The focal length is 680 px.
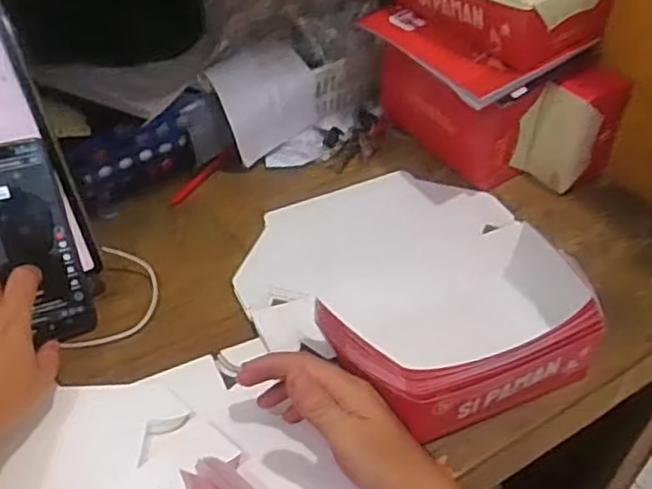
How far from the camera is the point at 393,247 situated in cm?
67.3

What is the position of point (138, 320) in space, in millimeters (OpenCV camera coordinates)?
(-173, 71, 615)

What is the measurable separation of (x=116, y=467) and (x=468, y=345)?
0.30 meters

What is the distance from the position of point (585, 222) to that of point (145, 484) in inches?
18.88

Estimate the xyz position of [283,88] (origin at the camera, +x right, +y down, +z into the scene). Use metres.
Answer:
(-0.048, -0.167, 0.770)

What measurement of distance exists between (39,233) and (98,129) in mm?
163

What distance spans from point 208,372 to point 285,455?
108 mm

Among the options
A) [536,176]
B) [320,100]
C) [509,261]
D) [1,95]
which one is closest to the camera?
[1,95]

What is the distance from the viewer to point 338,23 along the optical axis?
2.583 feet

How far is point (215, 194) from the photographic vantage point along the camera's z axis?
2.473ft

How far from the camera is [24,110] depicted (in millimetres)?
586

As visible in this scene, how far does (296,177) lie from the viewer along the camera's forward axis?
0.77 metres

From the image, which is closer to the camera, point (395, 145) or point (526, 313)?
point (526, 313)

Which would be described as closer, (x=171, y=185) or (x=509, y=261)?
(x=509, y=261)

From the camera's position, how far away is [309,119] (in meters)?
0.80

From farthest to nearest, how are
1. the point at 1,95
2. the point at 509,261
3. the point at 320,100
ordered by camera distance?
1. the point at 320,100
2. the point at 509,261
3. the point at 1,95

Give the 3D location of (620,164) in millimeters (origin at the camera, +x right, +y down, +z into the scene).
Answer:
(301, -78, 719)

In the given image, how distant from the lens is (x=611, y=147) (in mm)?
724

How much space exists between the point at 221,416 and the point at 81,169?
331 millimetres

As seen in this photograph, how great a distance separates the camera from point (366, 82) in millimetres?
814

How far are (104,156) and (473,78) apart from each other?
380 millimetres

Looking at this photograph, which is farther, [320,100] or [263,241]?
[320,100]

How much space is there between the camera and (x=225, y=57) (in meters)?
0.74
